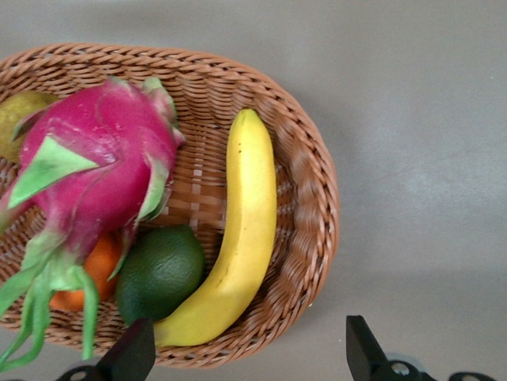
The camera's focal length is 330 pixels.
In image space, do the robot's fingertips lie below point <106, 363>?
No.
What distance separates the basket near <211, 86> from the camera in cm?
I'd say 26.4 centimetres.
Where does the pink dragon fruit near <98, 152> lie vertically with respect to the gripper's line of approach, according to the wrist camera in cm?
I'd say 8.8 centimetres up.
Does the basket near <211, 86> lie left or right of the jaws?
I'm going with left.
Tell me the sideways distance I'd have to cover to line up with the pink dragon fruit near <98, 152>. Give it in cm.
10.6 centimetres to the left or so.
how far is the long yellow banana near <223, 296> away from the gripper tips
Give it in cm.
8.5 centimetres from the fingertips.
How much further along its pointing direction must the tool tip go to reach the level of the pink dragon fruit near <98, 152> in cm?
6.7 centimetres ahead.
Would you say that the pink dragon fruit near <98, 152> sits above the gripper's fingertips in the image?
Yes.
